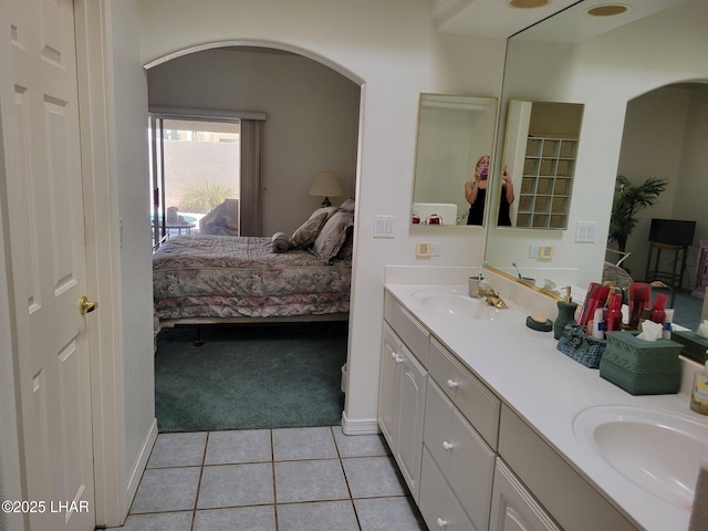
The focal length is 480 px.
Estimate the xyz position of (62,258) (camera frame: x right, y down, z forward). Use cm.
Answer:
(-95, -2, 157)

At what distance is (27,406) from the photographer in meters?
1.21

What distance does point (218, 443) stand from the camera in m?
2.61

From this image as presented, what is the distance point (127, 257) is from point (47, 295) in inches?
23.5

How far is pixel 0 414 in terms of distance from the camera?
1.01 meters

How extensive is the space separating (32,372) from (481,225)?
2150 millimetres

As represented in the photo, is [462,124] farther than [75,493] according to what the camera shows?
Yes

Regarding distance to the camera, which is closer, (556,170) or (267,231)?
(556,170)

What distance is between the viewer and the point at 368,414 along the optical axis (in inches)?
109

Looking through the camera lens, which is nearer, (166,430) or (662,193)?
(662,193)

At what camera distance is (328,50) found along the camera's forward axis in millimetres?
2375

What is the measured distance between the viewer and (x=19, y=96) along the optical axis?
1273 mm

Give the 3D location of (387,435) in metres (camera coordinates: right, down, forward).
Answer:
(0.18, 0.89, 2.54)

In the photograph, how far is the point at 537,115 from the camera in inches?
91.7

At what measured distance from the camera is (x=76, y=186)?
1.66 metres

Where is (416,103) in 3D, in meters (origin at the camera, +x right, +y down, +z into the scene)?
(0.32, -0.83, 2.49)

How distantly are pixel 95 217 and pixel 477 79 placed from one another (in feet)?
6.35

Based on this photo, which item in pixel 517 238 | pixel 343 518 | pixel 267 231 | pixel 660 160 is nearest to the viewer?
pixel 660 160

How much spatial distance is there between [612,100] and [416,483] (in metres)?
1.71

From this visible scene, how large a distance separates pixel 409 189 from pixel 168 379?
211cm

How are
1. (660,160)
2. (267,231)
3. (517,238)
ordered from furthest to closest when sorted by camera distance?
(267,231) > (517,238) > (660,160)

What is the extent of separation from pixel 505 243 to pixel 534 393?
4.36 feet

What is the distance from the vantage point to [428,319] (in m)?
2.02
